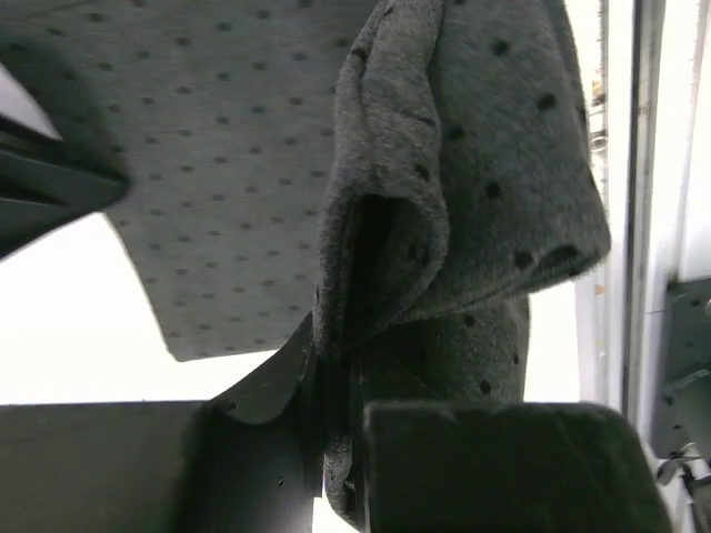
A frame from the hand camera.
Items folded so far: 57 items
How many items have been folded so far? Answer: 57 items
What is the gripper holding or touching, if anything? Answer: A grey cloth with dark dots
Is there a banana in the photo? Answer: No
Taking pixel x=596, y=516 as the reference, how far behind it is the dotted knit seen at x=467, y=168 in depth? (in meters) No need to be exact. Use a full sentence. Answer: The range offset of the dotted knit seen at x=467, y=168 beyond pixel x=596, y=516 is 0.08 meters.
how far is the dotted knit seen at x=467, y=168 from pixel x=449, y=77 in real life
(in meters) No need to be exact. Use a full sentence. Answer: The actual distance between pixel x=449, y=77 and the dotted knit seen at x=467, y=168 is close to 0.02 meters.
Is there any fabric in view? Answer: Yes
